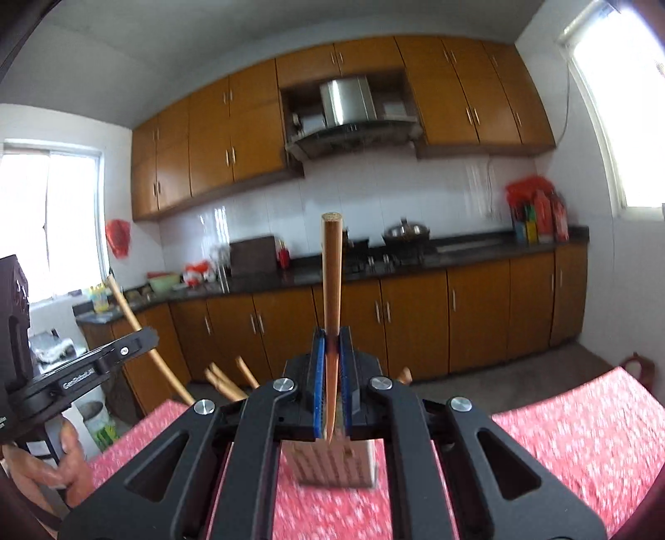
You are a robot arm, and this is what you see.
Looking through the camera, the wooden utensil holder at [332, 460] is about 0.9 feet away.
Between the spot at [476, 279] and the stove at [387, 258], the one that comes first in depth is the spot at [476, 279].
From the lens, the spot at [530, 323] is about 4.1 feet away.
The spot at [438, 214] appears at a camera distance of 5.9 feet.
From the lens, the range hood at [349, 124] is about 4.5 feet away.
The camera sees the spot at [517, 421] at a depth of 1.1 feet.
